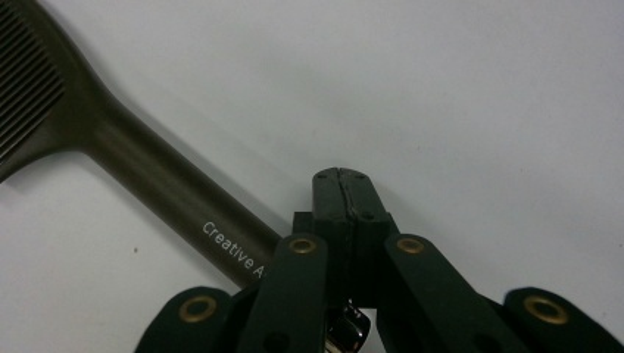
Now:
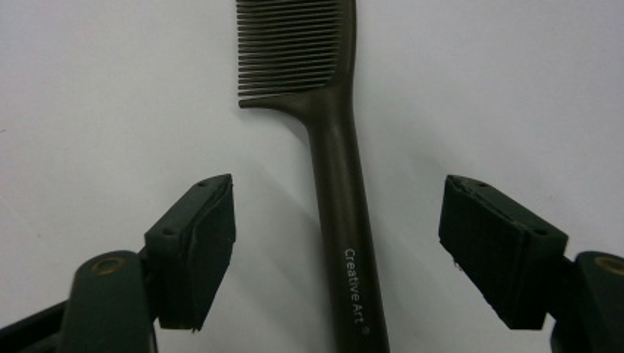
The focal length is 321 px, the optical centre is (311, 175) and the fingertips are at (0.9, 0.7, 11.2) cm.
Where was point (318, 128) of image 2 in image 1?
[89, 136]
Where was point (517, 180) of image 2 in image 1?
[374, 136]
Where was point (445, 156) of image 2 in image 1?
[280, 129]
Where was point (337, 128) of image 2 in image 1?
[108, 123]
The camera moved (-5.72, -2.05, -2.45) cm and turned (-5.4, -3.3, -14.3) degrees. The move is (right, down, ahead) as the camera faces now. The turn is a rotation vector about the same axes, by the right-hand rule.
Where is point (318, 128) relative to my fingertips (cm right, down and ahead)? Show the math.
Match in image 1: (89, 136)
Lens distortion: small
Without the rotation = (89, 136) rotated by (5.4, 3.3, 14.3) degrees = (130, 56)
Parallax in x = 130 - 318 = -188 px
Pixels from centre = 130 - 311 = -181 px
Depth = (focal length * move right - pixels from centre * move ahead) / parallax = (321 * (-5.72) - (-181) * (-2.45)) / (-188) = (-1836.12 - 443.45) / (-188) = -2279.57 / (-188) = 12.1 cm
Right of the camera = (x - centre x) * depth / focal length = (318 - 311) * 12.1 / 321 = 0.3 cm
Down from the camera = (y - centre y) * depth / focal length = (128 - 175) * 12.1 / 321 = -1.8 cm
Offset = (right, down, depth) - fingertips = (0.3, -1.8, 12.1) - (0.9, 0.7, 11.2) = (-0.6, -2.5, 0.9) cm
Between the fingers? no
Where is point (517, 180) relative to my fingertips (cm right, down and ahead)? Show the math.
Match in image 1: (374, 136)
Lens distortion: small
Without the rotation = (374, 136) rotated by (5.4, 3.3, 14.3) degrees = (406, 124)
Parallax in x = 406 - 517 = -111 px
Pixels from centre = 406 - 311 = 95 px
Depth = (focal length * move right - pixels from centre * move ahead) / parallax = (321 * (-5.72) - 95 * (-2.45)) / (-111) = (-1836.12 - (-232.75)) / (-111) = -1603.37 / (-111) = 14.4 cm
Right of the camera = (x - centre x) * depth / focal length = (517 - 311) * 14.4 / 321 = 9.2 cm
Down from the camera = (y - centre y) * depth / focal length = (180 - 175) * 14.4 / 321 = 0.2 cm
Offset = (right, down, depth) - fingertips = (9.2, 0.2, 14.4) - (0.9, 0.7, 11.2) = (8.3, -0.5, 3.2) cm
Between the fingers? no
